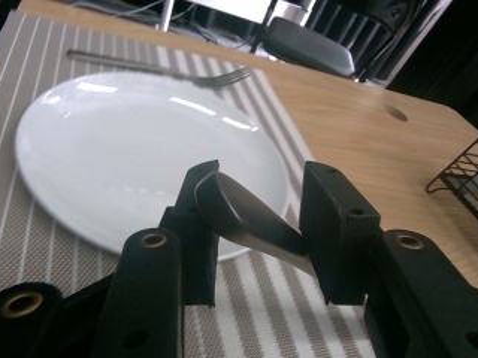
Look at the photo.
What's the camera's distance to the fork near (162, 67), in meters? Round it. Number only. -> 0.36
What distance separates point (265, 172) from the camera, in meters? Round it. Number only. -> 0.28
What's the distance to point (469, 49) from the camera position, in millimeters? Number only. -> 1376
